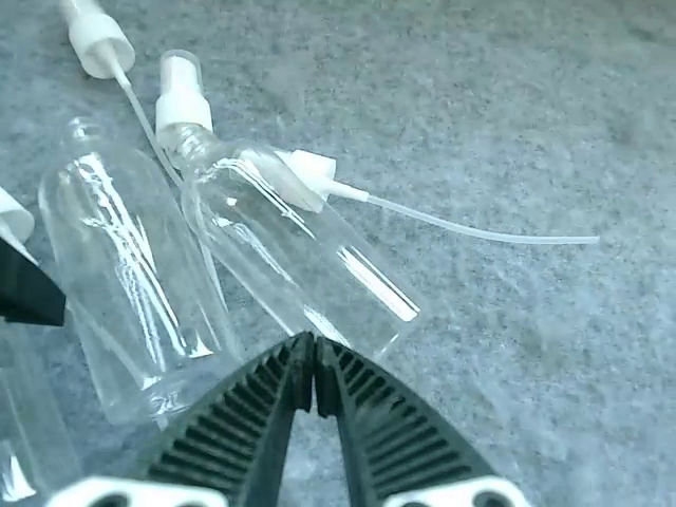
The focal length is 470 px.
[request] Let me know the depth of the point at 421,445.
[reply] It's 88mm away.
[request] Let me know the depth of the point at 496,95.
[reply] It's 257mm away.
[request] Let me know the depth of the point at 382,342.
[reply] It's 181mm away.
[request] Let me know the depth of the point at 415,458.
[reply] It's 85mm away.
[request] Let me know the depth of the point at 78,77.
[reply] It's 216mm away.
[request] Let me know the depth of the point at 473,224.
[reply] It's 214mm away.
